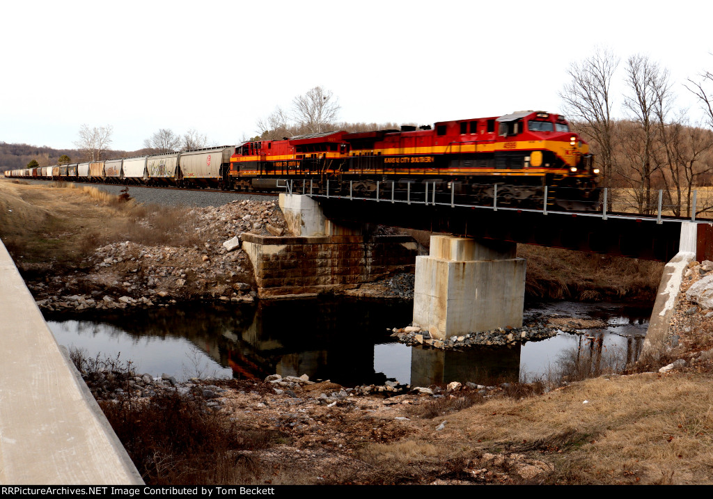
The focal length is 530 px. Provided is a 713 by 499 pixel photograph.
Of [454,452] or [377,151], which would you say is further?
[377,151]

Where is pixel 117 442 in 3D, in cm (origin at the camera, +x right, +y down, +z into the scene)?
(-260, 209, 571)

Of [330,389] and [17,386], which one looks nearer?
[17,386]

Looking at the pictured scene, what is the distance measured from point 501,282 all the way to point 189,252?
17878mm

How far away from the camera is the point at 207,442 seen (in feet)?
25.7

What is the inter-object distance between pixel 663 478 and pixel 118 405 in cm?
819

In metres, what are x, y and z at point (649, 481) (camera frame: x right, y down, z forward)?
(3.28, 2.61, 5.90)

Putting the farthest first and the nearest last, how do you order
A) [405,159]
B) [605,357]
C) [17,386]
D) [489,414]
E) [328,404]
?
[405,159]
[605,357]
[328,404]
[489,414]
[17,386]

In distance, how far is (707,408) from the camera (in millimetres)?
7422

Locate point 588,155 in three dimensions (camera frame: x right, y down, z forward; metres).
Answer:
(8.37, -3.39, 18.97)

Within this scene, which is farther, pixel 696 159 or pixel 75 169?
pixel 75 169

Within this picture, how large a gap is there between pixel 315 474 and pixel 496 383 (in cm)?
985

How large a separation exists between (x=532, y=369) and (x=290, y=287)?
50.1 ft

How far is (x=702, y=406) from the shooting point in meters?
7.51

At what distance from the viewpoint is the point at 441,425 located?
32.8 ft

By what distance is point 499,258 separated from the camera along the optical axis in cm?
2164

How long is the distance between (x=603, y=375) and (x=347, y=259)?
20.4 metres

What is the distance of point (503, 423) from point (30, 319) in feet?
28.6

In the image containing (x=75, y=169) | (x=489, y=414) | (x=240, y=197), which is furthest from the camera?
(x=75, y=169)

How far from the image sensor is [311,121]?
69688 mm

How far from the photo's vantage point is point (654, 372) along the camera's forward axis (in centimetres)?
1027

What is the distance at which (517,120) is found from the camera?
1955cm

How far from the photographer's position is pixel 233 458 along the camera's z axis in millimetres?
7309
